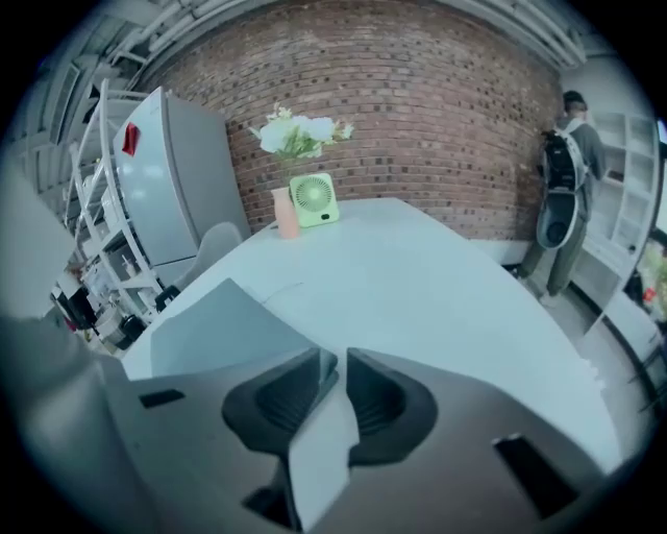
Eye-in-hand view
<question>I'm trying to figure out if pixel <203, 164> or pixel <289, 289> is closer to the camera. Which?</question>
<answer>Pixel <289, 289></answer>
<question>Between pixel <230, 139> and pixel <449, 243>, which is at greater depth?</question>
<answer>Pixel <230, 139></answer>
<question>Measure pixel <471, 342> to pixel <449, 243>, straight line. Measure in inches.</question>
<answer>10 inches</answer>
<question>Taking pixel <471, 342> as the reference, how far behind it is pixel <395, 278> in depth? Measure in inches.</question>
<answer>4 inches</answer>
